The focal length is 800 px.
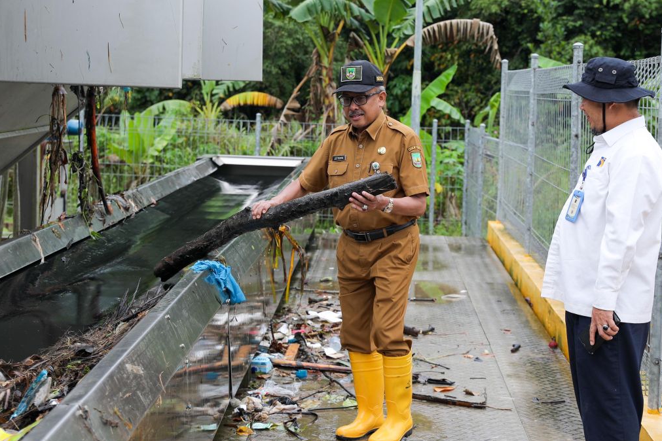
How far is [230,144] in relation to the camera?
1354cm

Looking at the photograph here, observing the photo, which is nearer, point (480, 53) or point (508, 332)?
point (508, 332)

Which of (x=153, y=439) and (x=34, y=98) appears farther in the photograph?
(x=34, y=98)

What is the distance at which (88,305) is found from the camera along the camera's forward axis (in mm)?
5055

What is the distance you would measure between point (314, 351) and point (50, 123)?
267 centimetres

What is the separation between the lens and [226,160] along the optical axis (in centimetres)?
1192

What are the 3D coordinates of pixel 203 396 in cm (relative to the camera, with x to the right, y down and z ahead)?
(-62, 85, 385)

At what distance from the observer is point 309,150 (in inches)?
556

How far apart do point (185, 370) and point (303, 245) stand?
5775 millimetres

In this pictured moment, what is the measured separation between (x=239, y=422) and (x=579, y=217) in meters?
2.42

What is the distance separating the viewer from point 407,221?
4575 mm

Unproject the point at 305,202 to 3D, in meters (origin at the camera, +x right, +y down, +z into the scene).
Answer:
(-0.14, -0.10, 4.43)

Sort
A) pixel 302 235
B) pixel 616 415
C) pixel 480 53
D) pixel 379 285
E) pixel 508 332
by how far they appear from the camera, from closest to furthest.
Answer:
pixel 616 415 → pixel 379 285 → pixel 508 332 → pixel 302 235 → pixel 480 53

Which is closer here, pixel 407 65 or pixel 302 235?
pixel 302 235

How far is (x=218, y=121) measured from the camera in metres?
13.6

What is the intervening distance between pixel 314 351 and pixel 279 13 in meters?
10.3

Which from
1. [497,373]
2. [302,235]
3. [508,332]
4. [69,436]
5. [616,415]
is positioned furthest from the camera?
[302,235]

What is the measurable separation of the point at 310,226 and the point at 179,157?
4.30 m

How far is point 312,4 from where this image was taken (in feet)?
44.4

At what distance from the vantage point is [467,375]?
19.3 ft

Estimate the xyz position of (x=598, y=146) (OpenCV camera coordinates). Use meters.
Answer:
(1.21, -0.33, 3.66)

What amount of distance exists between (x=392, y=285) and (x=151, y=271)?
2.23 m

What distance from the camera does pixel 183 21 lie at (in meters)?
4.37
